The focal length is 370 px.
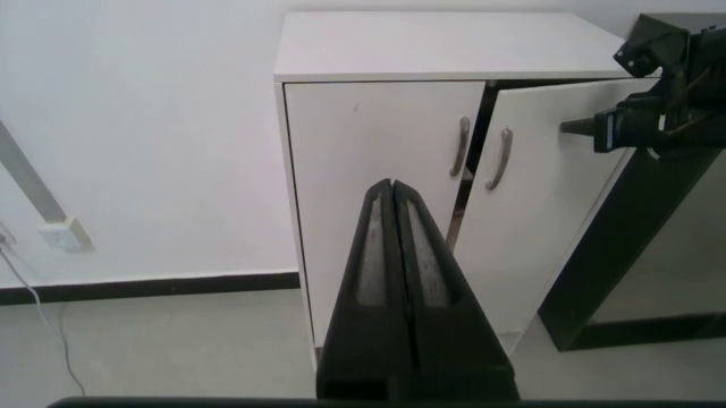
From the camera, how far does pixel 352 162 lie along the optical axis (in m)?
0.530

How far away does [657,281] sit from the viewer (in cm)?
87.4

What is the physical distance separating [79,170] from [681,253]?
1.344 metres

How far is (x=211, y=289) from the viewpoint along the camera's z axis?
1132 mm

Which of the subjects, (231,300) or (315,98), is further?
(231,300)

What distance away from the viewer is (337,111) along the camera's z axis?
475mm

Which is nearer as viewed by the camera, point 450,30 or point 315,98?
point 315,98

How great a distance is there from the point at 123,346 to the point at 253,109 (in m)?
0.779

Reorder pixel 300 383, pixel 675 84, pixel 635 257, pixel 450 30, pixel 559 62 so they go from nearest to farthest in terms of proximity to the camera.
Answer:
pixel 675 84
pixel 559 62
pixel 450 30
pixel 635 257
pixel 300 383

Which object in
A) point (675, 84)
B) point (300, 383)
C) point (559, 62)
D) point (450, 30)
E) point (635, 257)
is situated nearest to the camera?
point (675, 84)

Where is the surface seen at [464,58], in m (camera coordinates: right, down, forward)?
(0.140, -0.203, 0.500)

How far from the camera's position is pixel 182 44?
69.0 centimetres

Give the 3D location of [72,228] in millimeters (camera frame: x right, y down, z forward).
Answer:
(-714, 47, 921)

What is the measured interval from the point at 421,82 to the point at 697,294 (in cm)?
100.4

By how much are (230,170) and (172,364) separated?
567mm

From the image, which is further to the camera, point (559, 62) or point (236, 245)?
point (236, 245)

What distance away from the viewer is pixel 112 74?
2.333ft

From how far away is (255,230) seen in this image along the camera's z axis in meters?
1.009

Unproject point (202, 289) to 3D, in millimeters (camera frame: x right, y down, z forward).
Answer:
(-479, 244, 1129)

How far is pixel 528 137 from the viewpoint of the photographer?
0.541m

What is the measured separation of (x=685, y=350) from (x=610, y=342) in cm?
23.1

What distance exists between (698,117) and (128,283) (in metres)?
1.277

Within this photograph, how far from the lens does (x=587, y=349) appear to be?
3.540ft
